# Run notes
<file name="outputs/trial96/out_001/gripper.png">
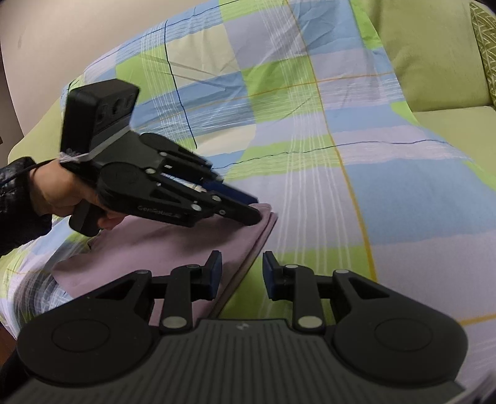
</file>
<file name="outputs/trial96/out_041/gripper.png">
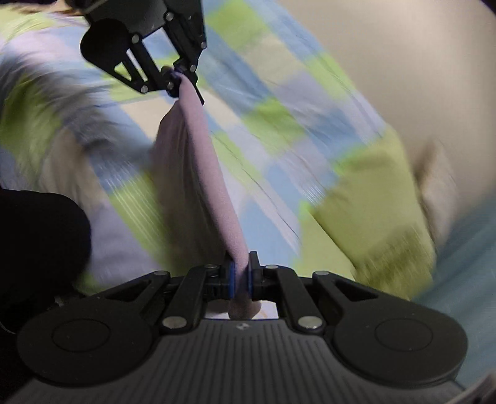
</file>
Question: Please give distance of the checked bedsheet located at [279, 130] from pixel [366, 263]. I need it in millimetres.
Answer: 678mm

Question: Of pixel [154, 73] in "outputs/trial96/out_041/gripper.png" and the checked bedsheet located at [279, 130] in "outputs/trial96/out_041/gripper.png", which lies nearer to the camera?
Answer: pixel [154, 73] in "outputs/trial96/out_041/gripper.png"

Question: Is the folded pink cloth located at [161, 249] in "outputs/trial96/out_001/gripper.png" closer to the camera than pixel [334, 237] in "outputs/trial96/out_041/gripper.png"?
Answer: yes

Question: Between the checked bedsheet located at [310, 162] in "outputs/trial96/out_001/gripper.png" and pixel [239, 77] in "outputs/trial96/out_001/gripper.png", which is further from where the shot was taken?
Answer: pixel [239, 77] in "outputs/trial96/out_001/gripper.png"

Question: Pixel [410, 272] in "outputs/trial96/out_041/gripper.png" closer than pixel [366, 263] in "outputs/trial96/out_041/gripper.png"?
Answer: yes

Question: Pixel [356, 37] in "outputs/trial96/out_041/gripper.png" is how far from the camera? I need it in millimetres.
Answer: 772mm

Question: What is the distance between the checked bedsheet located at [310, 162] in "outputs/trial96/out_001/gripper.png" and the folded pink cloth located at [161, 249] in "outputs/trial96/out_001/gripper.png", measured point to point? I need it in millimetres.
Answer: 217mm

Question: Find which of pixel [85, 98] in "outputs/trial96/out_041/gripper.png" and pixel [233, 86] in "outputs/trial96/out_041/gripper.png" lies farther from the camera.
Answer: pixel [233, 86] in "outputs/trial96/out_041/gripper.png"

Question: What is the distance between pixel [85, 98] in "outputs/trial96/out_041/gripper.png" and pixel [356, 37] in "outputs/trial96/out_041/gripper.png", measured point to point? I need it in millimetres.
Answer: 1096mm

